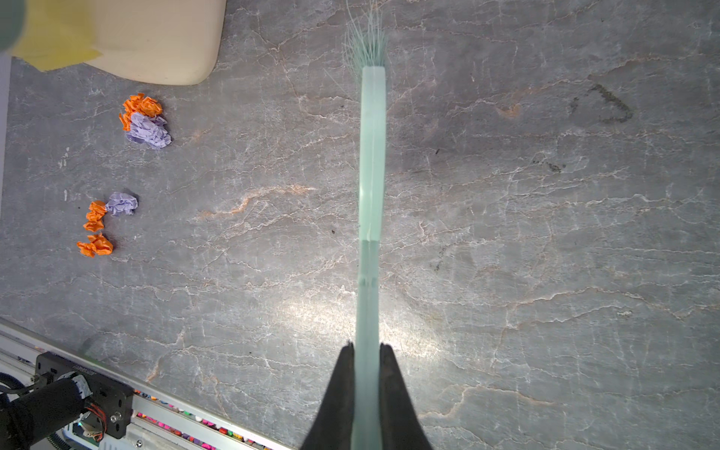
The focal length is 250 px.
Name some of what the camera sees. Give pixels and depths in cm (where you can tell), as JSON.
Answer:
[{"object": "dark grey table", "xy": [546, 233], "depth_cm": 24.3}, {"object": "green brush", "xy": [372, 156]}]

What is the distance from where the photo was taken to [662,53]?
0.220 meters

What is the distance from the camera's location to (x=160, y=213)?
1.177 ft

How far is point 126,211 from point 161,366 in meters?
0.215

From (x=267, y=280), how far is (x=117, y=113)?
0.336m

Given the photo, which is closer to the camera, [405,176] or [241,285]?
[405,176]

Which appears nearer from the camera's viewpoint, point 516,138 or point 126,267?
point 516,138

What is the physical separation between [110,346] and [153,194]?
236 millimetres

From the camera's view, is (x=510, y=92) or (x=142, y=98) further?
(x=142, y=98)

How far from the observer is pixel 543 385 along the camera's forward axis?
0.245 meters

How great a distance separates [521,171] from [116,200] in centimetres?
52.1

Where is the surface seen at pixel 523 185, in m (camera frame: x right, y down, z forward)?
(0.156, -0.029, 0.247)

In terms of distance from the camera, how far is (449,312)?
0.870 feet

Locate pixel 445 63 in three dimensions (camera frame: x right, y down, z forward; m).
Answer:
(0.084, -0.150, 0.263)

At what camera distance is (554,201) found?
0.791 feet

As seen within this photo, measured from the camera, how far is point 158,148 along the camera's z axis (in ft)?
1.171

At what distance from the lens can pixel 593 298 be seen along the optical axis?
0.770ft

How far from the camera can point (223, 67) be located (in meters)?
0.329
